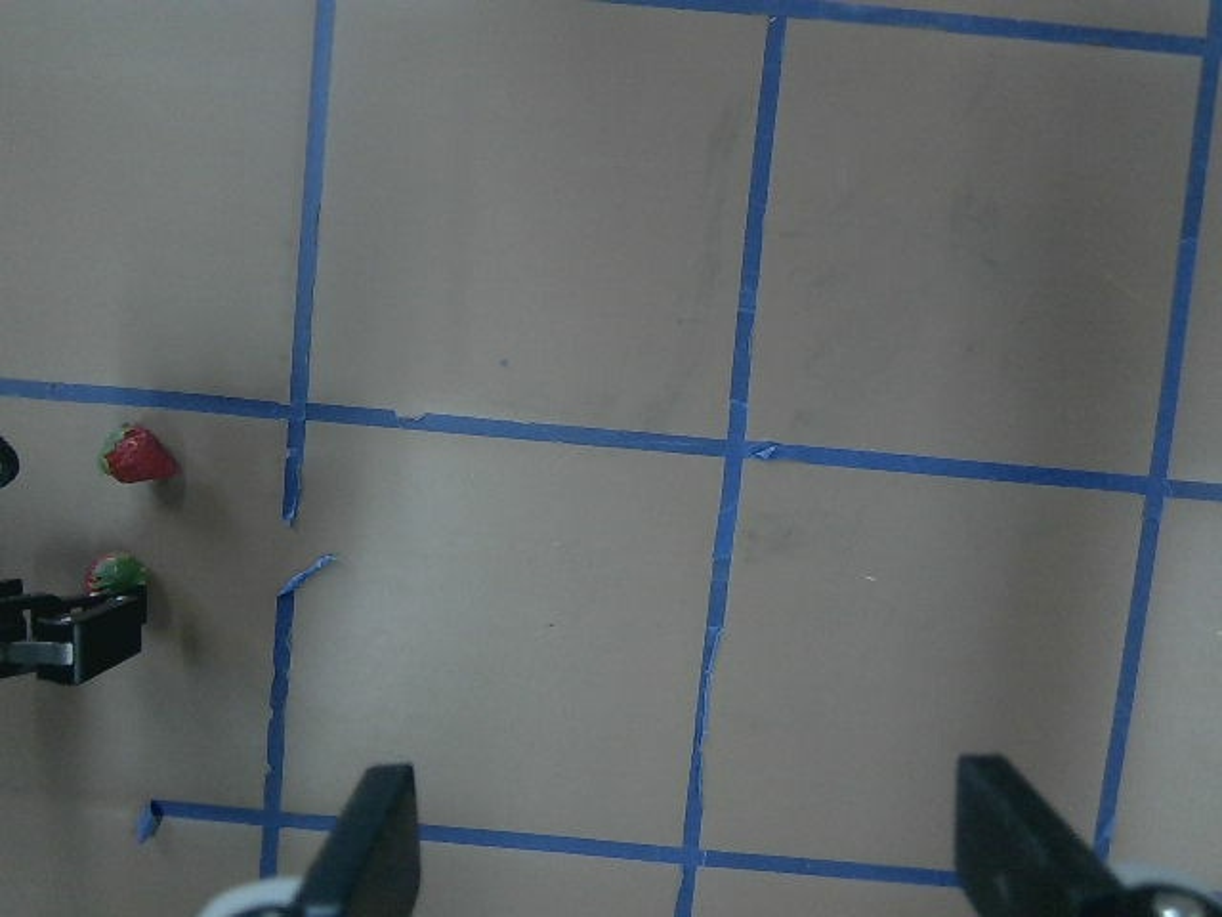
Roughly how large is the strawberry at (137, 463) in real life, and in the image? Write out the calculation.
Actual size ~ 3.1 cm
Opposite edges: (110, 436), (153, 479)
Size in pixels = sqrt((153 - 110)**2 + (479 - 436)**2) = 61 px
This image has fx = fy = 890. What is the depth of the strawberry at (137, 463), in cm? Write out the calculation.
Depth = focal length * actual size / size in pixels = 890 * 3.1 / 61 = 45.2 cm
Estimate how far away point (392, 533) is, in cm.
49.7
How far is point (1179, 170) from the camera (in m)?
0.476
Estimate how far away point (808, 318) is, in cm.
48.5
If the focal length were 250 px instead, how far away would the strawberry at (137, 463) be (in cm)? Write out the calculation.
Depth = focal length * actual size / size in pixels = 250 * 3.1 / 61 = 12.7 cm
